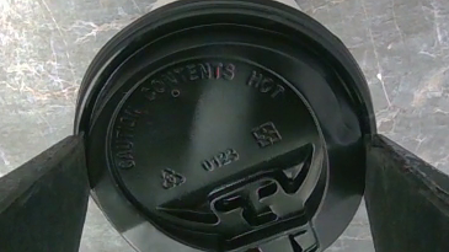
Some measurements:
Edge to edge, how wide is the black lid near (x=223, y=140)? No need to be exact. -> About 83 mm, judging by the image.
